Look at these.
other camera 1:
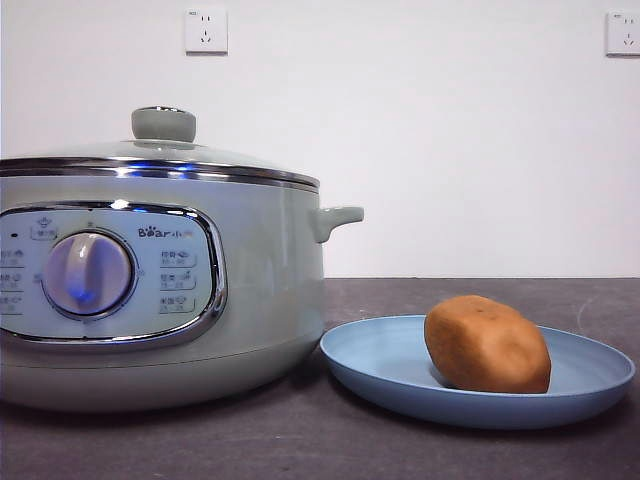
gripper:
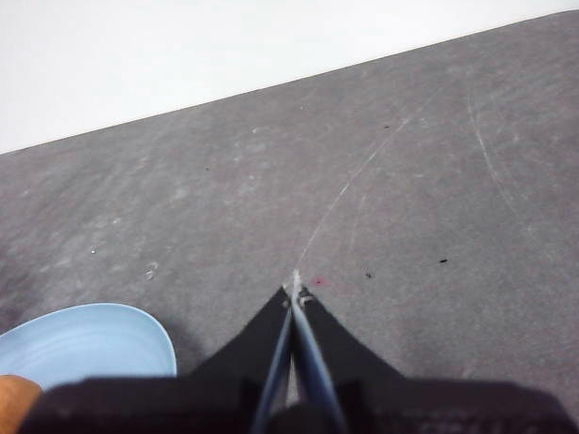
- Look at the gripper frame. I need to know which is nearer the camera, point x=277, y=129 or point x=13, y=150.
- Point x=277, y=129
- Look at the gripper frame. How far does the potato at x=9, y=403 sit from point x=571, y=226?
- 35.8 centimetres
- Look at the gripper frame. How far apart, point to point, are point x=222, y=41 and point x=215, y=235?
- 46.0 centimetres
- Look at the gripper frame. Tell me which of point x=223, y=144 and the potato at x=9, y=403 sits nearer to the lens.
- The potato at x=9, y=403
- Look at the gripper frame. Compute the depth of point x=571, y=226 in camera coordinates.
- 29.4 centimetres
